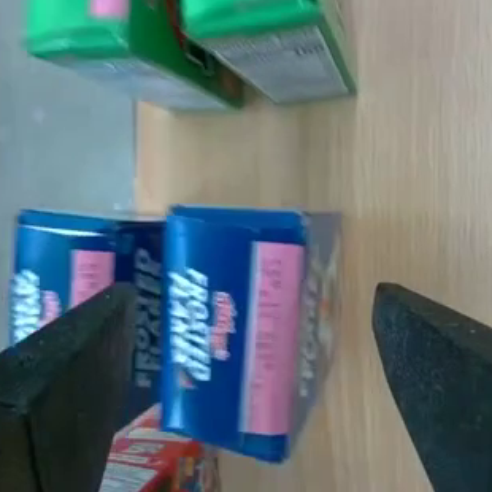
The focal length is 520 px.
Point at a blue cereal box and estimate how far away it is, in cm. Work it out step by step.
Pixel: (253, 257)
Opposite edges: (244, 453), (253, 209)
Size in the image = sqrt((253 - 244)**2 + (453 - 209)**2) = 244 px
Real size ~ 7.0 cm
Distance = focal length * real size / size in the image = 520 * 7.0 / 244 = 14.9 cm
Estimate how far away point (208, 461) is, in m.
0.272
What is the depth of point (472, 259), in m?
0.237
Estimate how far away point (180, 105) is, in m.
0.264
